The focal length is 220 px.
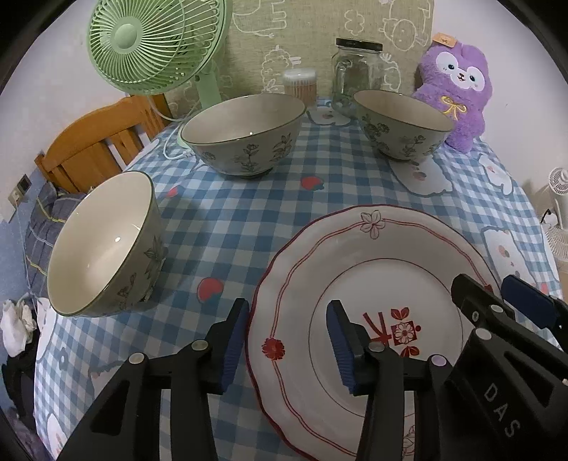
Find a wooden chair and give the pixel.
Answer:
(96, 142)

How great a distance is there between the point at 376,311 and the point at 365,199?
0.110 metres

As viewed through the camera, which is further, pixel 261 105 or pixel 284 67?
pixel 284 67

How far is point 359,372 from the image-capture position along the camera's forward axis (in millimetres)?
66

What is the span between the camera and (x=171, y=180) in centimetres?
24.3

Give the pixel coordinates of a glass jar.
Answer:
(359,75)

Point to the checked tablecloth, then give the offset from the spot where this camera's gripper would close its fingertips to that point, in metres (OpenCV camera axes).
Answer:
(231,220), offset (-0.050, -0.060, 0.064)

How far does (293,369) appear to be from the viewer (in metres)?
0.105

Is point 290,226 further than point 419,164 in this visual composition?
No

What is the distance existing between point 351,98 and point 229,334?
1.121 ft

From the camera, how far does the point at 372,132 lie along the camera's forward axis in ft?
0.641

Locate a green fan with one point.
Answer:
(156, 39)

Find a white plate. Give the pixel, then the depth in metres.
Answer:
(355, 245), 0.146 metres

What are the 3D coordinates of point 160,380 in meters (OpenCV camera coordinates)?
(-0.047, 0.049, 0.060)

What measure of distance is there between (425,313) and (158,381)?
15.9 centimetres

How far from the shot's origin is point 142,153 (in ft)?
1.012

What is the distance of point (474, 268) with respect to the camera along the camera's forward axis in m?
0.116

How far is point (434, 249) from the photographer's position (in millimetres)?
134

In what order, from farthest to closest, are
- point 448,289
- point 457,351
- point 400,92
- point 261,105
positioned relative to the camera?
1. point 400,92
2. point 261,105
3. point 448,289
4. point 457,351

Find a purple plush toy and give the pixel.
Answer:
(454, 92)

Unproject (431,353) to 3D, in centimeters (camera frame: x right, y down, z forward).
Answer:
(9.7, 7.1, 11.0)

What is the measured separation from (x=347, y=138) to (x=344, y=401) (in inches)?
11.46

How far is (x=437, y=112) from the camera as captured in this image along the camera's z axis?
18.7 centimetres
